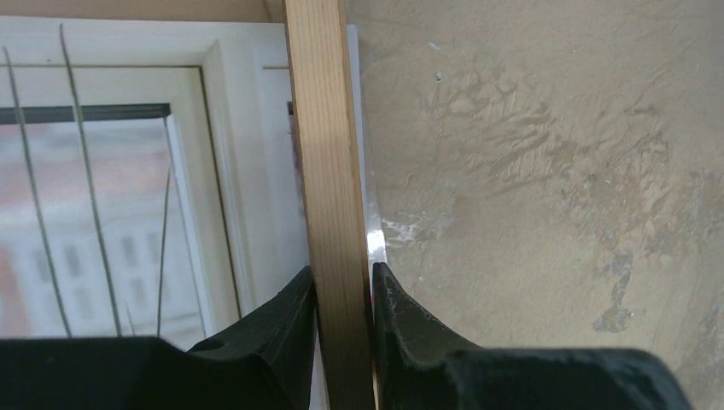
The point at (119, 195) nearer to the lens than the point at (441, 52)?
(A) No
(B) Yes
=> (B) Yes
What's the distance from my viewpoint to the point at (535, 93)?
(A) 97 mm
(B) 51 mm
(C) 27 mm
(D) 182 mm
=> (D) 182 mm
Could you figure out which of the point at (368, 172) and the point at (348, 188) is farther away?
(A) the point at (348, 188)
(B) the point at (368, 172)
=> (B) the point at (368, 172)
